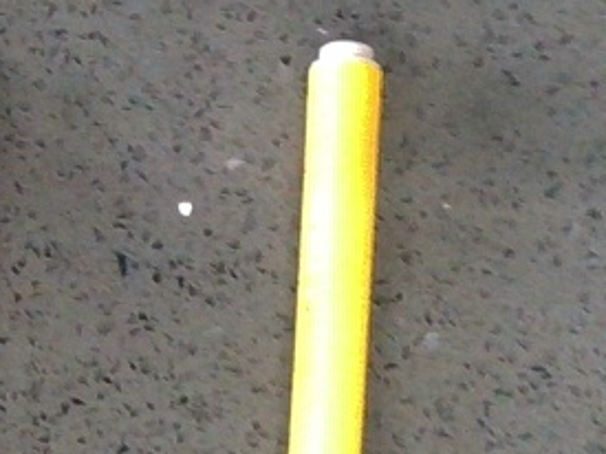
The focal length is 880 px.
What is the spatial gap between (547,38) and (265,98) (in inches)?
2.57

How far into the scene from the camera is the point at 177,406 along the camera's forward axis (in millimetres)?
191

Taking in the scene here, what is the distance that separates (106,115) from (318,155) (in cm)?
4.8

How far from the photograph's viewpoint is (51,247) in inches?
7.53

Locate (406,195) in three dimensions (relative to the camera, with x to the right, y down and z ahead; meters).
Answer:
(0.023, -0.007, 0.199)

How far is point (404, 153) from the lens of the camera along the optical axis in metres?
0.199

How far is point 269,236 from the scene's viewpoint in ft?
0.641

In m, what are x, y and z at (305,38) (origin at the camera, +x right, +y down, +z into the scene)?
(0.000, -0.043, 0.199)

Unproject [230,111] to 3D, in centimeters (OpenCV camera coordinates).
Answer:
(-1.7, -2.6, 19.7)

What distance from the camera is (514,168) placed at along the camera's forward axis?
0.201 metres

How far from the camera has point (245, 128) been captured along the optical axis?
19.7 centimetres

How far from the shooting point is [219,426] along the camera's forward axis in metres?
0.192

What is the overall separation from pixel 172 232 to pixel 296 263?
0.092ft

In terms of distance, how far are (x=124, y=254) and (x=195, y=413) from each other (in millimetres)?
38

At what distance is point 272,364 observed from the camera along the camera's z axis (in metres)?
0.194

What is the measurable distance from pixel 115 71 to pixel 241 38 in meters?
0.029

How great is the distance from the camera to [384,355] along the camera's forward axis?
0.196 metres
